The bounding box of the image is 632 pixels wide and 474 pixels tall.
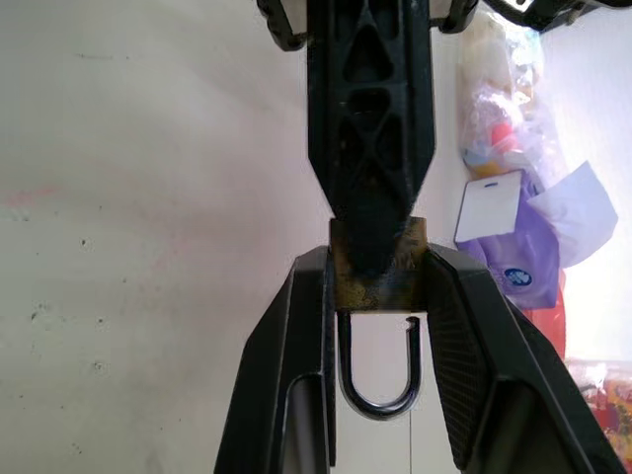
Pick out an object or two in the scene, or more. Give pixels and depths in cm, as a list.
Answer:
- brass padlock [380, 292]: 8.9 cm

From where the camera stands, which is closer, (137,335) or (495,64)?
(137,335)

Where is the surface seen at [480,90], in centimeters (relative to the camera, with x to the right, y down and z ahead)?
(17.6, -15.1, 40.5)

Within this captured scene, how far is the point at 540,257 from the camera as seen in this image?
1.147 feet

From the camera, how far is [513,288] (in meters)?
0.366

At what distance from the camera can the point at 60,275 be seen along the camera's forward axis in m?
0.122

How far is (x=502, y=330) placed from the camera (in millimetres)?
62

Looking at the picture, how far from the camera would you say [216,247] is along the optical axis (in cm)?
16.8

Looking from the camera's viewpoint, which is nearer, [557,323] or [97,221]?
[97,221]

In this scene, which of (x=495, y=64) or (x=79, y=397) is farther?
(x=495, y=64)

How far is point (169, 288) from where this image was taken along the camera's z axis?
0.149 m

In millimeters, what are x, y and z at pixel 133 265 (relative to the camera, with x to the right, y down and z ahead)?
(-64, 11, 141)

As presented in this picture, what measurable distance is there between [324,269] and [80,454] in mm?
101

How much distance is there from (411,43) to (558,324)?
494 mm

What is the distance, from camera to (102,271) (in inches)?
5.19

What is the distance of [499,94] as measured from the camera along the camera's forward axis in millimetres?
407

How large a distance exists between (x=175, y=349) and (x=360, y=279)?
0.089 m

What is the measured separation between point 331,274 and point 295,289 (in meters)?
0.014
